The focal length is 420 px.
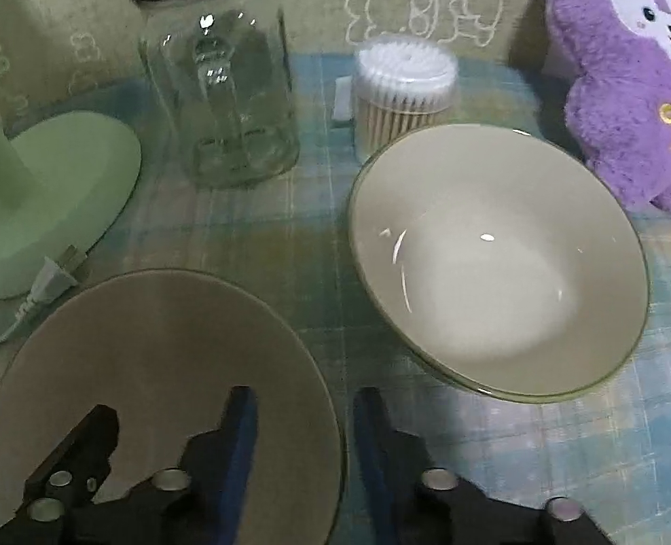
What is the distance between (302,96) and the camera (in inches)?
11.45

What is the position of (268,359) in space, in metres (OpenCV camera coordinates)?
(-0.021, 0.027, 0.127)

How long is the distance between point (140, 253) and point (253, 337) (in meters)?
0.13

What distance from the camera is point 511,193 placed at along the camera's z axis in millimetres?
180

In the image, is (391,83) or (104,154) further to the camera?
(104,154)

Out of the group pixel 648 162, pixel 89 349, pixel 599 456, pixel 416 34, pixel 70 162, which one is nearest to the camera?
pixel 89 349

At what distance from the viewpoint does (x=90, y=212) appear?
0.23 metres

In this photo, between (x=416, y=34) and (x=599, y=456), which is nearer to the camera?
(x=599, y=456)

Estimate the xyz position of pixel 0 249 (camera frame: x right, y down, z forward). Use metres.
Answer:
(-0.216, -0.019, 0.208)

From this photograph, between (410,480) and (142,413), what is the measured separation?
11.7 centimetres

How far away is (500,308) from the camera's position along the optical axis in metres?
0.18

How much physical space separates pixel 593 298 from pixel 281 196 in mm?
178

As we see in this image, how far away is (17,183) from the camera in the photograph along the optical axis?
22.1cm

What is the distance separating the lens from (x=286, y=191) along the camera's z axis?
24.6 cm

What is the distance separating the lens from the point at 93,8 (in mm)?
241

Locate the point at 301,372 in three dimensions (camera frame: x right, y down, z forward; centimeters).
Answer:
(-1.0, 2.9, 11.9)

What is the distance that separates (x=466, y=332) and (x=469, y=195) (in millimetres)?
62

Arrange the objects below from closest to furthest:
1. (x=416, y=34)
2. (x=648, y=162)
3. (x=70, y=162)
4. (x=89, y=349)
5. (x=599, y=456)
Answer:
(x=89, y=349) → (x=599, y=456) → (x=648, y=162) → (x=70, y=162) → (x=416, y=34)

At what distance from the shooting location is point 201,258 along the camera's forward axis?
0.729ft

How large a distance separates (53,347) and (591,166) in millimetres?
313

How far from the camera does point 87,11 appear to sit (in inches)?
9.50

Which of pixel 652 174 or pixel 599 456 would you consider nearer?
pixel 599 456

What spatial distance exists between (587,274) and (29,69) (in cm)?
44.1
